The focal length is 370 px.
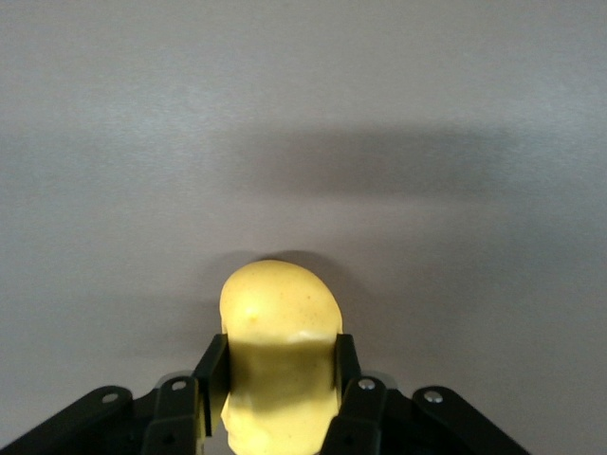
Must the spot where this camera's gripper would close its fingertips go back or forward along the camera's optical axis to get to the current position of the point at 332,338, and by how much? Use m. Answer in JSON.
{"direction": "back", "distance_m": 0.020}

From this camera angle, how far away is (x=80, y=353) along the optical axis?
185 mm

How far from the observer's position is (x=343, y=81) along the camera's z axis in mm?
157

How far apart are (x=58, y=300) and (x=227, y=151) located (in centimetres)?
11.2

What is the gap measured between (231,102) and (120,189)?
0.212ft

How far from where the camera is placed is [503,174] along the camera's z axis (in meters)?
0.165

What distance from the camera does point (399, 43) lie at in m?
0.154

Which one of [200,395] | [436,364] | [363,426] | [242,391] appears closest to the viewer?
[363,426]

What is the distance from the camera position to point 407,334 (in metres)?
0.181

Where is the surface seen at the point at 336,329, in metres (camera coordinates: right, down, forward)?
(0.012, 0.039, 0.148)

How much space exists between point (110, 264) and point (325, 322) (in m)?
0.108

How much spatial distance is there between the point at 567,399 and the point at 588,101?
0.146m

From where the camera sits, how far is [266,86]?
0.158 meters

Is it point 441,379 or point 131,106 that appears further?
point 441,379

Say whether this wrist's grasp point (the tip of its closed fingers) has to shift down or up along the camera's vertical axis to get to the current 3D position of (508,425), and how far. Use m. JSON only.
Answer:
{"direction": "down", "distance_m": 0.039}

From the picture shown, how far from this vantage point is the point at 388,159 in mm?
164

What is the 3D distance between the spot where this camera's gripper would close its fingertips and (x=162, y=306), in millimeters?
67

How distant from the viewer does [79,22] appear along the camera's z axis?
0.154 metres

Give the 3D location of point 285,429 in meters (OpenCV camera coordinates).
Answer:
(-0.008, 0.074, 0.137)

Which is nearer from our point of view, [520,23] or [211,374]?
[211,374]

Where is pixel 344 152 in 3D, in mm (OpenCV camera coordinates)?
(17, -35, 163)

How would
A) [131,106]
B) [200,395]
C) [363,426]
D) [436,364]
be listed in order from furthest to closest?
1. [436,364]
2. [131,106]
3. [200,395]
4. [363,426]

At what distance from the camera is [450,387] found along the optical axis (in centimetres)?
18.7

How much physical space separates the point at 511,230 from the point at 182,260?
0.155 m

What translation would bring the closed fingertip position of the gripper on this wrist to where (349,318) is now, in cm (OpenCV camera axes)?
(3.1, -2.0, 1.5)

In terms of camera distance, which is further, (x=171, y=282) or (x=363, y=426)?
(x=171, y=282)

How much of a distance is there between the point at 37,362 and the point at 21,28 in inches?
6.17
